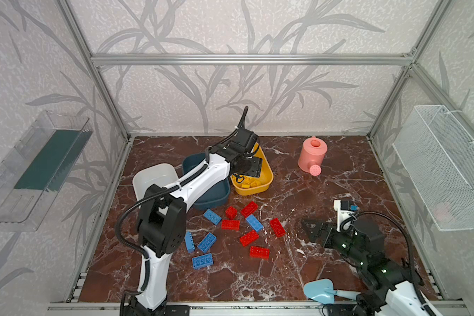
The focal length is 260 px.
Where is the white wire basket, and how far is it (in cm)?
(456, 192), 77.8 cm
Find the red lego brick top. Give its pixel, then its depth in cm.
(246, 212), 95.2 cm
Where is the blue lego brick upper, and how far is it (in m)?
(213, 217), 0.959 m
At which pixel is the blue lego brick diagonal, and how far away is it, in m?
(207, 242), 0.883 m
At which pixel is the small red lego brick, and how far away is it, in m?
(231, 212), 0.935 m
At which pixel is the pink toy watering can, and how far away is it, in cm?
(313, 148), 102.2 cm
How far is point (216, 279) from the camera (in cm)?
82.4
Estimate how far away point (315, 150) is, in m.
1.02
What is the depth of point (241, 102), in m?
1.14
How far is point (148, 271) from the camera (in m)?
0.57
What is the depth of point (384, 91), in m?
1.09
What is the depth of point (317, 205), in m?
1.00
